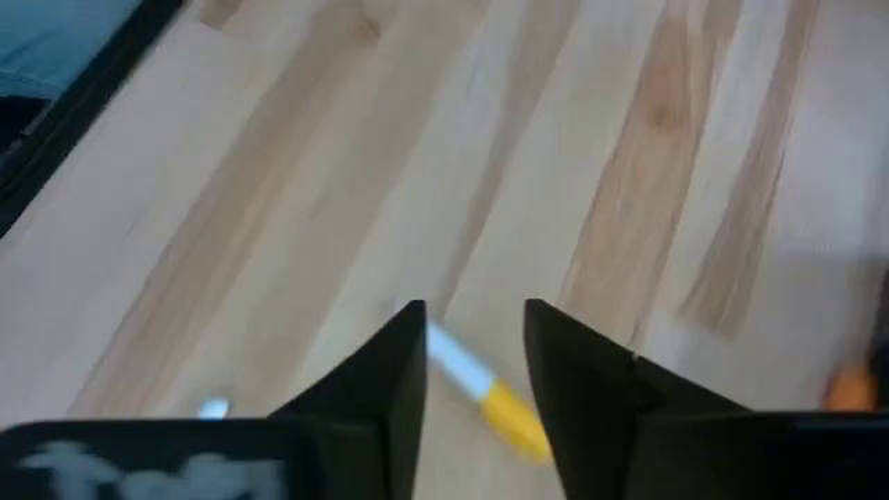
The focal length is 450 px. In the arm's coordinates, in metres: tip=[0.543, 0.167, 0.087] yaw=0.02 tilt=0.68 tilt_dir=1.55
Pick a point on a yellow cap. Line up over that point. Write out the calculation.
Yellow cap: pixel (489, 400)
Where the gripper would land: (460, 356)
Gap right in the image: about 0.012 m
Gap up in the image: about -0.017 m
Image right, in the arm's axes = (cos(yaw), sin(yaw)) = (cos(0.02), sin(0.02)) = (1.000, 0.020)
Image up, in the arm's axes = (-sin(yaw), cos(yaw)) = (-0.020, 1.000)
Move = gap right * image right + gap up * image up = 0.012 * (1.000, 0.020) + (-0.017) * (-0.020, 1.000) = (0.012, -0.017) m
New position = tip + move = (0.543, 0.167) + (0.012, -0.017) = (0.555, 0.150) m
Distance to move = sqrt(0.012^2 + (-0.017)^2) = 0.021 m
Lined up to begin with (within 0.02 m)? 0.021 >= 0.02, so no
